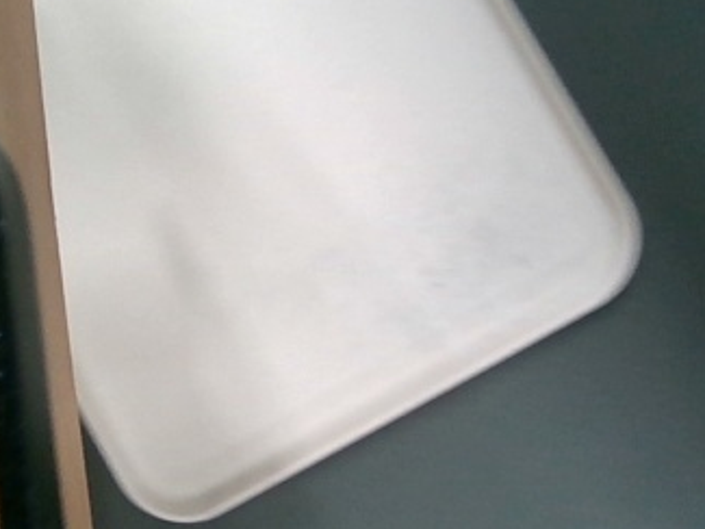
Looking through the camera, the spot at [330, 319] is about 40 cm away.
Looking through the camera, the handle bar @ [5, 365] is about 13 cm away.
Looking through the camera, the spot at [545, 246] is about 39 cm away.
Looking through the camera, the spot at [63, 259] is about 41 cm away.
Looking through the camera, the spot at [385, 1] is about 40 cm away.
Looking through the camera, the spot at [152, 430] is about 41 cm away.
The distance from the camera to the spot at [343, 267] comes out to 40 cm.
